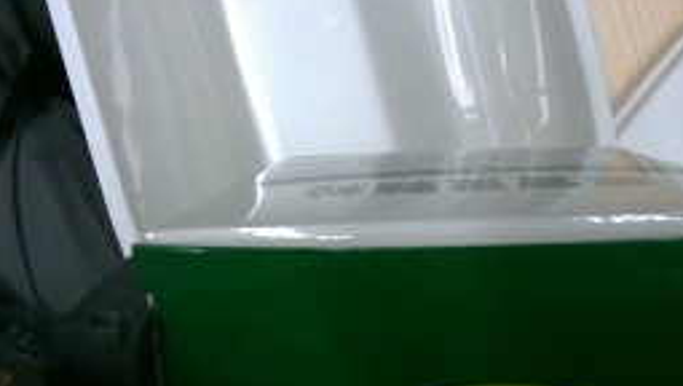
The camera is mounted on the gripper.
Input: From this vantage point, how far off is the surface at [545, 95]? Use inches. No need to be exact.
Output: 13 inches.
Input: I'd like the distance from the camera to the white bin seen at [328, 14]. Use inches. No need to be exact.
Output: 13 inches.
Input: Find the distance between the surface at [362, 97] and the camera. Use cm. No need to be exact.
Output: 33 centimeters.
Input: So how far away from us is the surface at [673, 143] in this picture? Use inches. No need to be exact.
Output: 12 inches.
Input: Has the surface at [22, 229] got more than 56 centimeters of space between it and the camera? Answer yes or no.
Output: No.
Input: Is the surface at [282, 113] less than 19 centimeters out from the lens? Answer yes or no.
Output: No.
